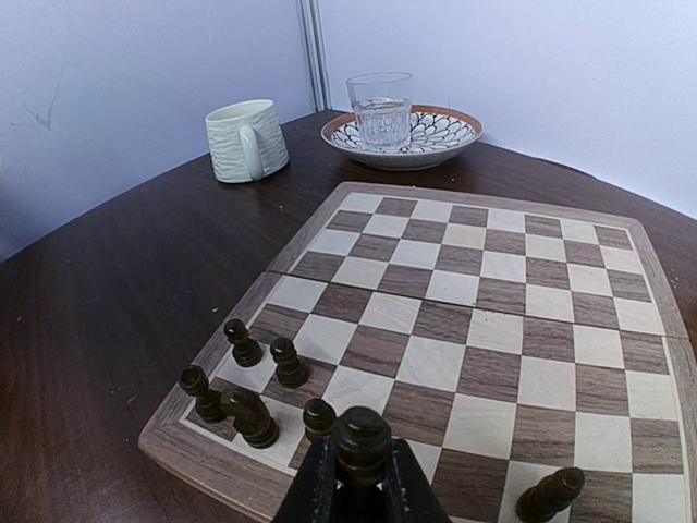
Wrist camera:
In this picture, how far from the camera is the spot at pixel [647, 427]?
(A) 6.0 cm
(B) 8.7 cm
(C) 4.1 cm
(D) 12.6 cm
D

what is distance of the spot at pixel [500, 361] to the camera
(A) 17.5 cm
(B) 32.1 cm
A

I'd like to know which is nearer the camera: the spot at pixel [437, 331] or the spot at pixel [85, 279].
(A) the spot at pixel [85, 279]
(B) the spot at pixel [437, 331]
B

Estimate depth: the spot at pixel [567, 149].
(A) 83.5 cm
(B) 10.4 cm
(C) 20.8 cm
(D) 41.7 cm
D

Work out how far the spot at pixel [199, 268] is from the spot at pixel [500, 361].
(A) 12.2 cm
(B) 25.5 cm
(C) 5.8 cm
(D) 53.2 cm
B

